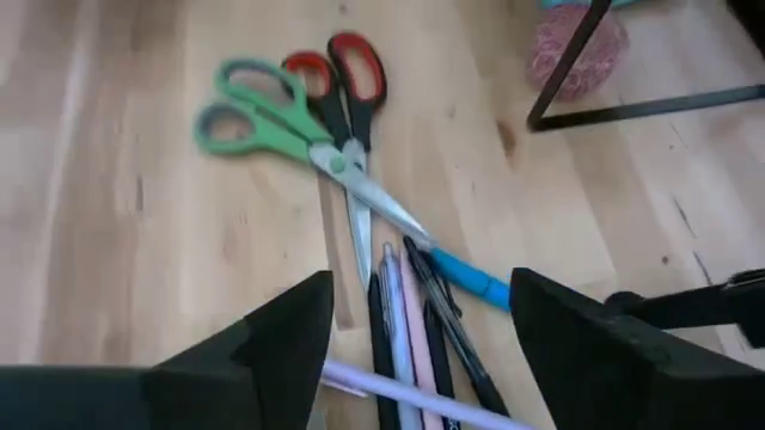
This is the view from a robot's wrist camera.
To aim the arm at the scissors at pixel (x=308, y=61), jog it 7 centimetres to the left and 6 centimetres up.
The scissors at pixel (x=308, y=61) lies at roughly 29 centimetres from the camera.
